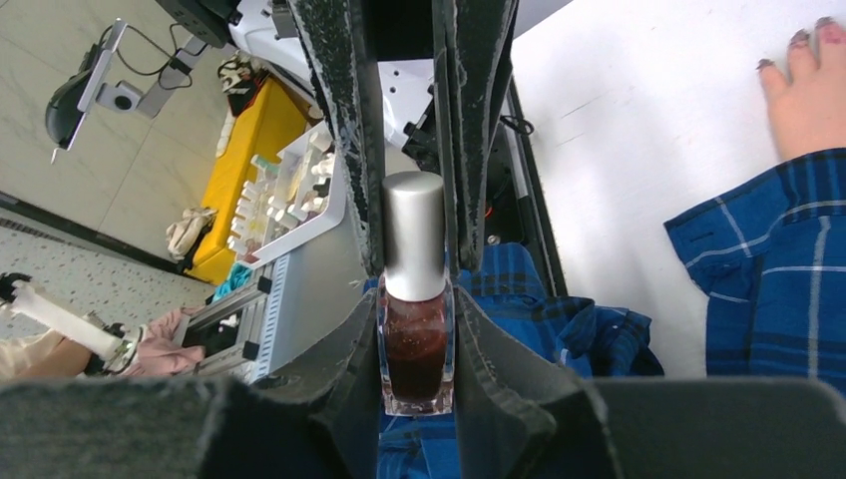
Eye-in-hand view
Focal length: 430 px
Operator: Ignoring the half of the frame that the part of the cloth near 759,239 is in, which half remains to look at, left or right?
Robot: left
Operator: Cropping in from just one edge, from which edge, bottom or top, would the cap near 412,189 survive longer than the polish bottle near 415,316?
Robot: bottom
